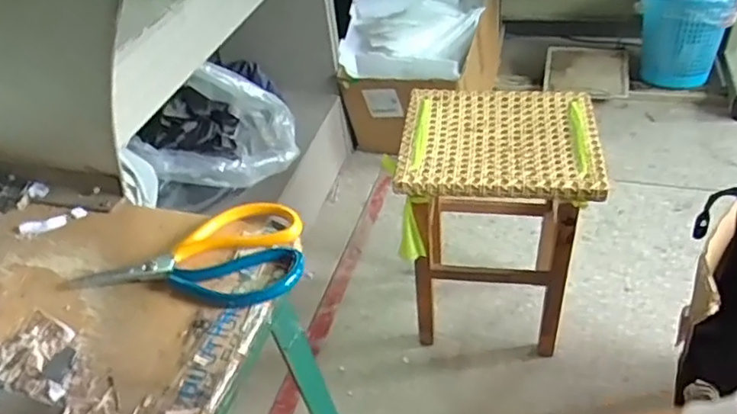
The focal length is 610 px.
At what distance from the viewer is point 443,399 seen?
1252 mm

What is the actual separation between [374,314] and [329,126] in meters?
0.632

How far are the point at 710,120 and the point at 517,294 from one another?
0.925m

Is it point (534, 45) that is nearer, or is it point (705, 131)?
point (705, 131)

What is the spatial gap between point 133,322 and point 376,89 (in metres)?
1.320

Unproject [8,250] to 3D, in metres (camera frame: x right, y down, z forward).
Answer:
(-0.315, 0.038, 0.532)

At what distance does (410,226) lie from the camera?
1.115m

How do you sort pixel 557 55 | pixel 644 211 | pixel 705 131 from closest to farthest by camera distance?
pixel 644 211 → pixel 705 131 → pixel 557 55

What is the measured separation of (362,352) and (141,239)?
903 millimetres

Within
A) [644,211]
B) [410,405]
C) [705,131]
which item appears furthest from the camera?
[705,131]

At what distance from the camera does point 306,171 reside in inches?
71.51

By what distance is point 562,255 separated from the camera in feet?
3.548

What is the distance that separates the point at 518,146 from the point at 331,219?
84.3 cm

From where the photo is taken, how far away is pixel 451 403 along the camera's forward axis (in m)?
1.243

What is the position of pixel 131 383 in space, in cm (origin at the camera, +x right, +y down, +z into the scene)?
(-16.1, 12.0, 41.2)

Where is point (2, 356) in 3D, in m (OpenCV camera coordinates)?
(-0.265, 0.108, 0.440)

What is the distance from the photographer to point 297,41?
1.671 m

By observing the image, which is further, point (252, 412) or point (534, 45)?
point (534, 45)

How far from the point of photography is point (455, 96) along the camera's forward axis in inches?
45.89

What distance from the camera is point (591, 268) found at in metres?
1.458

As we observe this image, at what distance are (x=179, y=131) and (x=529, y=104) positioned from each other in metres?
0.687

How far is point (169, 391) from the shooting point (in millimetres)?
404

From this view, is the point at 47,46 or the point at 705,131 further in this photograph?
the point at 705,131
